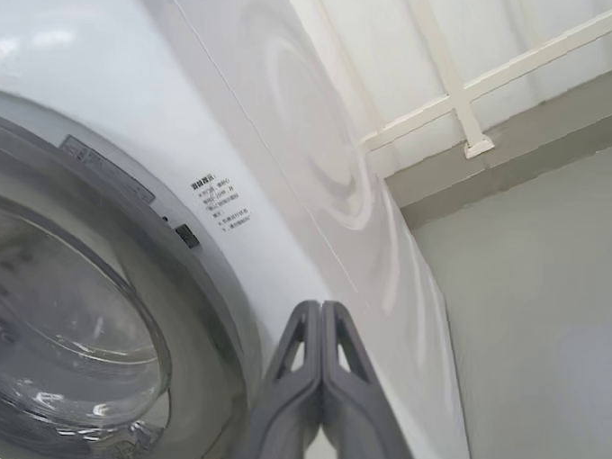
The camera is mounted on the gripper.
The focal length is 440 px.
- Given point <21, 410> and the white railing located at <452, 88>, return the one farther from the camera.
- It would be the white railing located at <452, 88>.
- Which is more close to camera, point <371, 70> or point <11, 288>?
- Point <11, 288> is nearer the lens.
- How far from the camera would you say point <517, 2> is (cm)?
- It's about 102.5 centimetres away.
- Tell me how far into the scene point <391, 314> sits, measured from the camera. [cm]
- Its depth is about 50.6 centimetres.
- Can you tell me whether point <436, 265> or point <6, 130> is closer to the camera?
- Point <6, 130> is in front.
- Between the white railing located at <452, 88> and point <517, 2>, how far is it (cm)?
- I get 23.3 centimetres.
